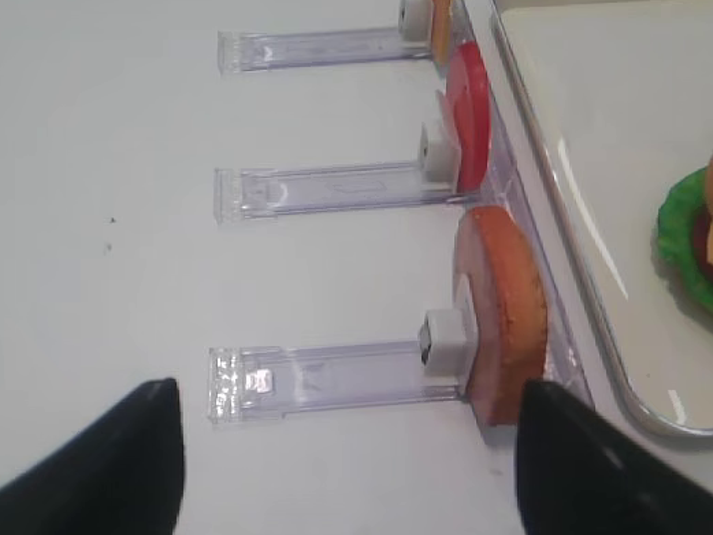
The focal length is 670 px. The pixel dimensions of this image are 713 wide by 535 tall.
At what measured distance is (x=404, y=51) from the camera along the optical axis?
47.9 centimetres

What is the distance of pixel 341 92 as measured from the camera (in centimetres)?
45.9

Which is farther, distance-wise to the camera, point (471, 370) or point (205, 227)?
point (205, 227)

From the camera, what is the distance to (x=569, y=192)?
395mm

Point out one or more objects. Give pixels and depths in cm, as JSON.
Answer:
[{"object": "reddish-brown bottom bun", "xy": [504, 309], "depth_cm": 25.6}]

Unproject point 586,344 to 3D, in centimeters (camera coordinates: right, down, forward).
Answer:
(11.5, 3.8, 34.1)

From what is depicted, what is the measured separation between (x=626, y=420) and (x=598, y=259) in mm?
92

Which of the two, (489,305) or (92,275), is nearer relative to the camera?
(489,305)

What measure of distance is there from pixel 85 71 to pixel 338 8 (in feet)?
0.633

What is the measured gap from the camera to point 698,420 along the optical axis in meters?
0.317

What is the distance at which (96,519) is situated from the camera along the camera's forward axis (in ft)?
0.277

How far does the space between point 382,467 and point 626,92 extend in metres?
0.292

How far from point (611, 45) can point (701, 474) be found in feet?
0.969

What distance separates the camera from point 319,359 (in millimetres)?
346

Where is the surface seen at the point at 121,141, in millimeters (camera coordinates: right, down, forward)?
(-155, -83, 438)

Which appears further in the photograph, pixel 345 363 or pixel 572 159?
pixel 572 159

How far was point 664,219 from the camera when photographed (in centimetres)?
35.7

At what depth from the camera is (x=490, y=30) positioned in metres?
0.483
